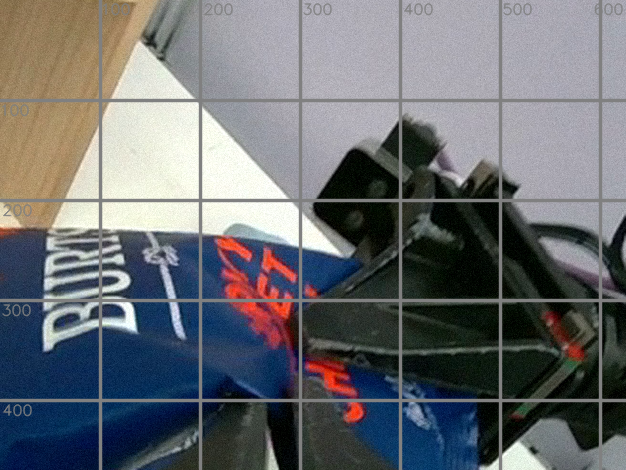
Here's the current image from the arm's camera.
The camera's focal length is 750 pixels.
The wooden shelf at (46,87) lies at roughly 52.1 centimetres from the camera.
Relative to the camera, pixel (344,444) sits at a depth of 10.6 centimetres.
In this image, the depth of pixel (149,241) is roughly 18.3 centimetres.
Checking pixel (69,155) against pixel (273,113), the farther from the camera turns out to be pixel (273,113).
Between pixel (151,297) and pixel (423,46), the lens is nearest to pixel (151,297).
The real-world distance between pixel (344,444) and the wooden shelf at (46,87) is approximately 47.4 centimetres.
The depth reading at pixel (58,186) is 54.0 centimetres.
